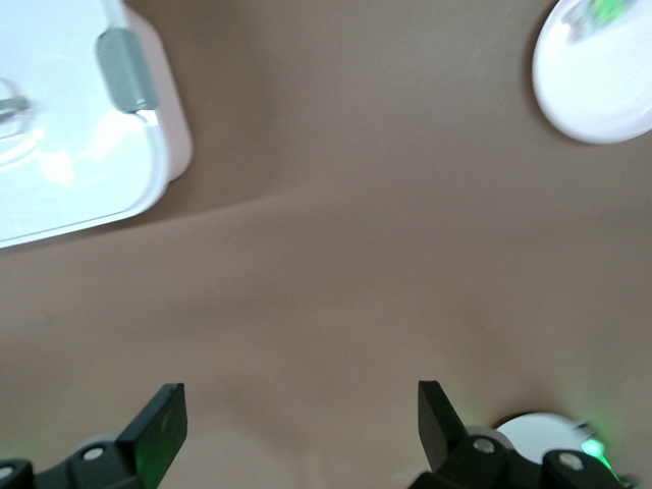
Q: Distance of the spot at pixel (87, 107) from the lens? [mm] No need to be exact.
A: Its depth is about 345 mm.
Q: At what distance from the camera does the spot at pixel (307, 409) appear? [mm] No need to be exact.
A: Depth: 606 mm.
Q: Work out whether the spot at pixel (85, 209) or the spot at pixel (597, 293) is the more distant one.
A: Looks like the spot at pixel (597, 293).
